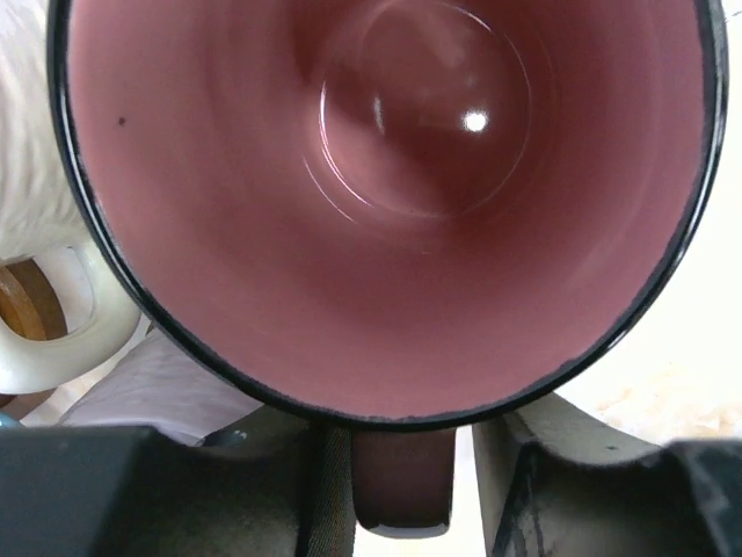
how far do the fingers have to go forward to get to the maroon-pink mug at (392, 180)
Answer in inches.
Close to 2.1 inches.
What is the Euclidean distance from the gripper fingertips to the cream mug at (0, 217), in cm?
Close to 11.3 centimeters.
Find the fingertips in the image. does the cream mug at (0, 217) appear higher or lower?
The cream mug at (0, 217) is higher in the image.
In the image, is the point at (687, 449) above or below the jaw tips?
In the image, the point at (687, 449) is below the jaw tips.
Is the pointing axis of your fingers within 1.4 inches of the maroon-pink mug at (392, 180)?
Yes
